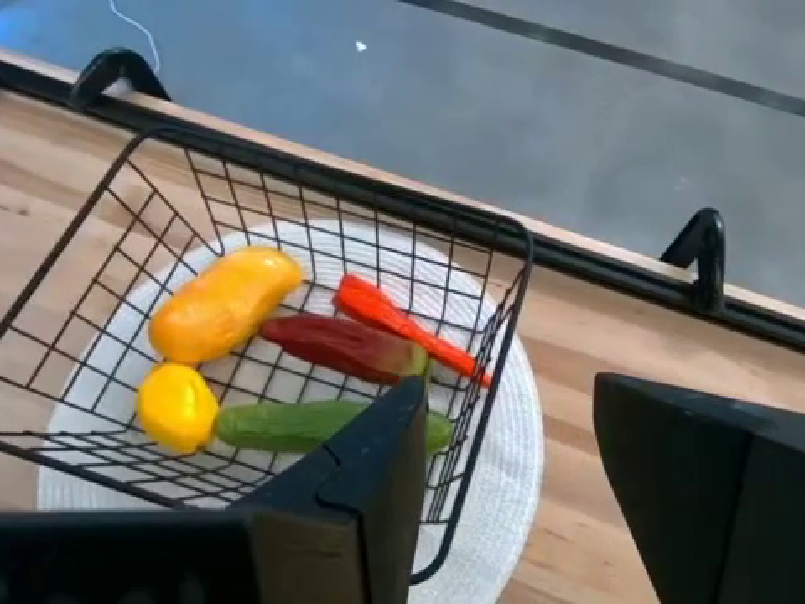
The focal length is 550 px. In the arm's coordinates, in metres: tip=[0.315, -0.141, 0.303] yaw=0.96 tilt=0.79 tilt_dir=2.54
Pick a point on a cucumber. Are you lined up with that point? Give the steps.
Cucumber: at (269, 426)
Where the gripper would land, going straight down: (482, 511)
Gap right in the picture: about -0.148 m
Gap up in the picture: about 0.051 m
Picture right, in the arm's axes = (cos(yaw), sin(yaw)) = (cos(0.96), sin(0.96)) = (0.574, 0.819)
Picture up, in the arm's axes = (-sin(yaw), cos(yaw)) = (-0.819, 0.574)
Move = gap right * picture right + gap up * picture up = -0.148 * (0.574, 0.819) + 0.051 * (-0.819, 0.574) = (-0.127, -0.092) m
Goal = tip + move = (0.315, -0.141) + (-0.127, -0.092) = (0.188, -0.233) m
Distance to move = sqrt((-0.127)^2 + (-0.092)^2) = 0.157 m
Lined up (within 0.02 m)? 0.157 >= 0.02, so no
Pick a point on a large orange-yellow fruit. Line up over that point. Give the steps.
Large orange-yellow fruit: at (212, 316)
Where the gripper would land, going straight down: (482, 511)
Gap right in the picture: about -0.198 m
Gap up in the picture: about 0.128 m
Picture right, in the arm's axes = (cos(yaw), sin(yaw)) = (cos(0.96), sin(0.96)) = (0.574, 0.819)
Picture up, in the arm's axes = (-sin(yaw), cos(yaw)) = (-0.819, 0.574)
Move = gap right * picture right + gap up * picture up = -0.198 * (0.574, 0.819) + 0.128 * (-0.819, 0.574) = (-0.218, -0.089) m
Goal = tip + move = (0.315, -0.141) + (-0.218, -0.089) = (0.097, -0.230) m
Distance to move = sqrt((-0.218)^2 + (-0.089)^2) = 0.235 m
Lined up to begin with (within 0.02 m)? 0.235 >= 0.02, so no
